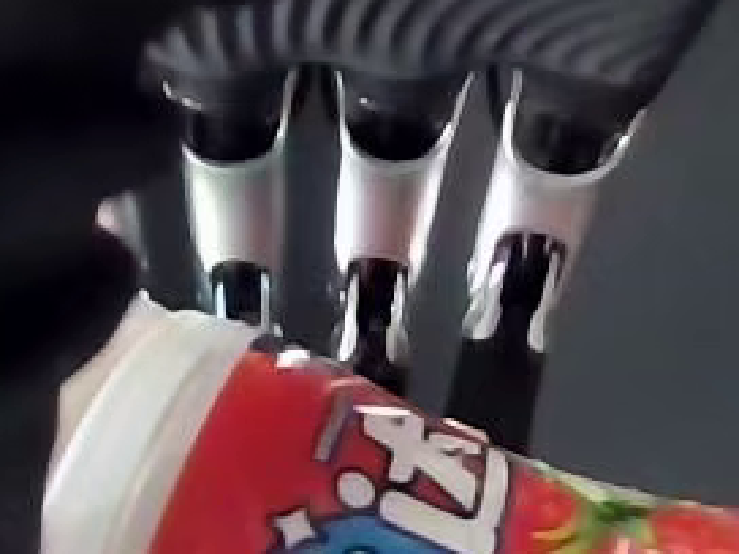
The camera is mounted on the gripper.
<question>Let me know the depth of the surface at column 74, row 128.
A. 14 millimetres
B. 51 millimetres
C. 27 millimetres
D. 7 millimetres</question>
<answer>B. 51 millimetres</answer>
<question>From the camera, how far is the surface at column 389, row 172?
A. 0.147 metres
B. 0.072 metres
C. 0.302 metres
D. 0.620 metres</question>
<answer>A. 0.147 metres</answer>
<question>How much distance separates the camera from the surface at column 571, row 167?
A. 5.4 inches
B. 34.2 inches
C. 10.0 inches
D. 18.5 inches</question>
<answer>A. 5.4 inches</answer>
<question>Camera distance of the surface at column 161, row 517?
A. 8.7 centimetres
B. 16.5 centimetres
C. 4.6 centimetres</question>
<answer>A. 8.7 centimetres</answer>
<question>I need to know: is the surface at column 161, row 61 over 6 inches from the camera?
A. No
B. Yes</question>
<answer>A. No</answer>
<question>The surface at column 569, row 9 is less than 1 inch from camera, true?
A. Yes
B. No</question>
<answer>B. No</answer>
